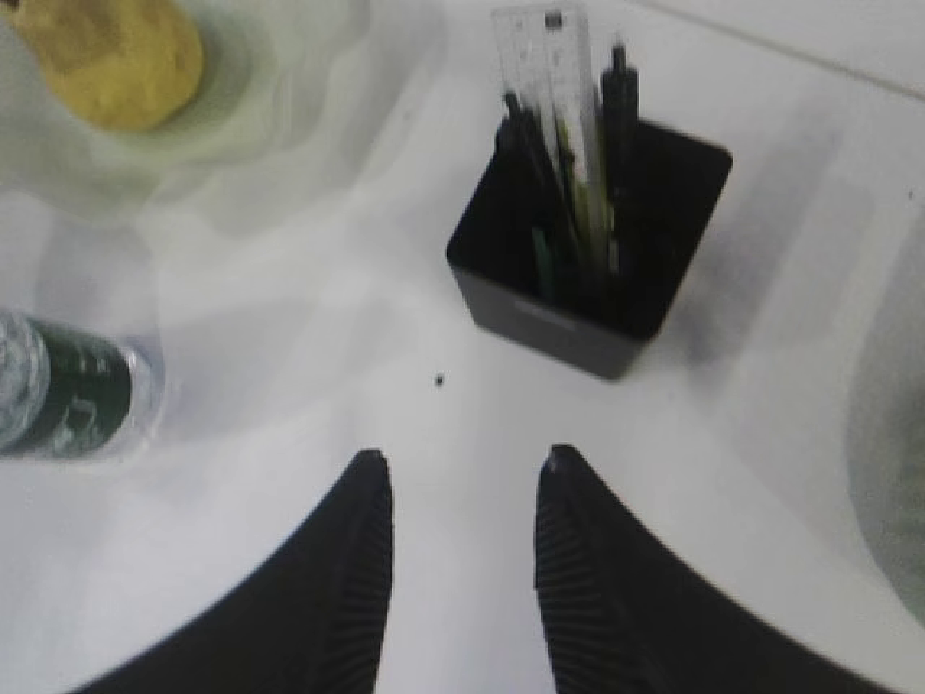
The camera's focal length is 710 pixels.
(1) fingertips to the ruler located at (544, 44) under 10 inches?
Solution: yep
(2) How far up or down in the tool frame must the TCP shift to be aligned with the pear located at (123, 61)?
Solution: 1.8 inches up
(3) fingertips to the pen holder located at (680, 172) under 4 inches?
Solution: nope
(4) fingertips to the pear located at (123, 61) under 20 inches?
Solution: yep
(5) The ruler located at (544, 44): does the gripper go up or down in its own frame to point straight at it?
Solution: up
